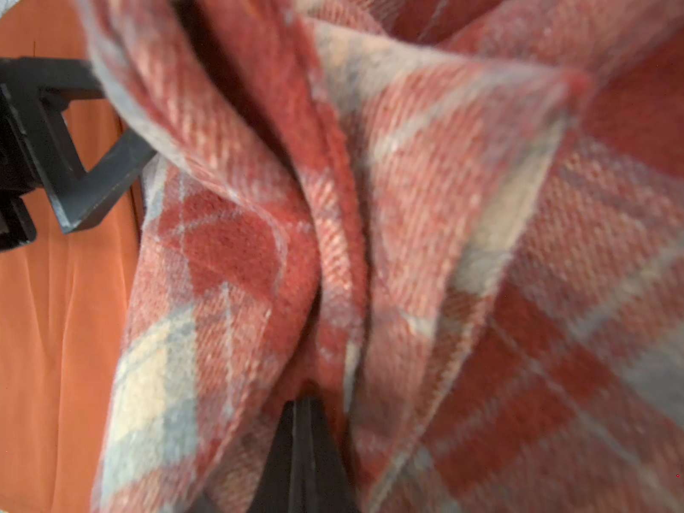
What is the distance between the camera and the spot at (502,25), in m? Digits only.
0.081
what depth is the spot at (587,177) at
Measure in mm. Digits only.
82
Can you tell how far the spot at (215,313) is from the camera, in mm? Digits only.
93
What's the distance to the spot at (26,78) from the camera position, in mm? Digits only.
98
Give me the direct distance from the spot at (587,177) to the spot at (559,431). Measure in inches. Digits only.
2.5
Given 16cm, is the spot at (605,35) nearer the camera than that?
Yep.
